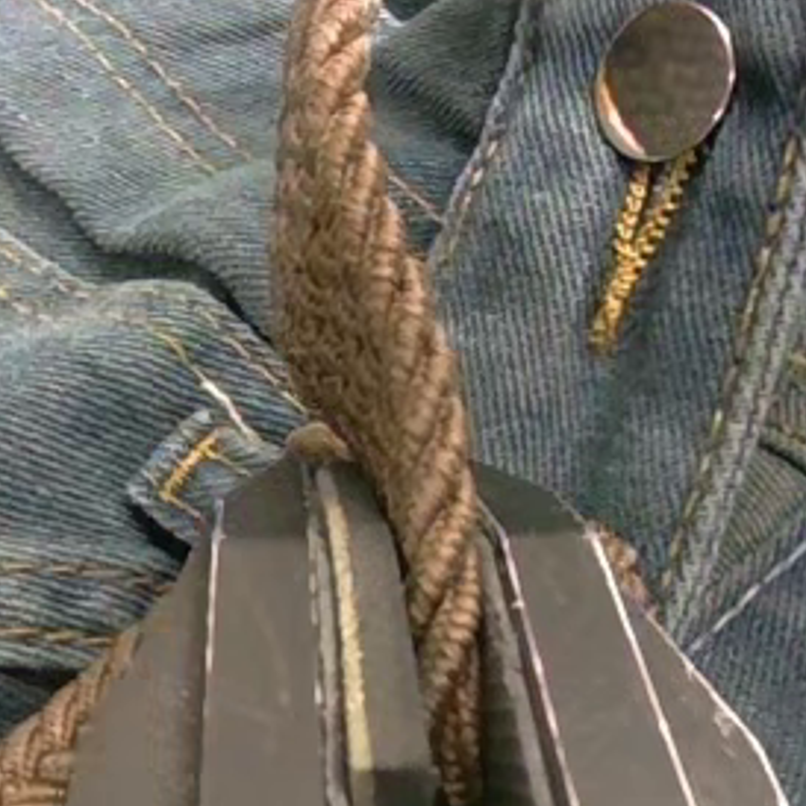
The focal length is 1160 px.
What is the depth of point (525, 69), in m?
0.122
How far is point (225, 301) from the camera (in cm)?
14.1
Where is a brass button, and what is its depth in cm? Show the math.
Position in the image: (666, 83)
Opposite edges: (630, 153), (704, 6)
Size in pixels = sqrt((704 - 630)**2 + (153 - 6)**2) = 165 px
Actual size ~ 1.5 cm
Distance = focal length * actual size / size in pixels = 1160 * 1.5 / 165 = 10.5 cm
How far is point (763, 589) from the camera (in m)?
0.124
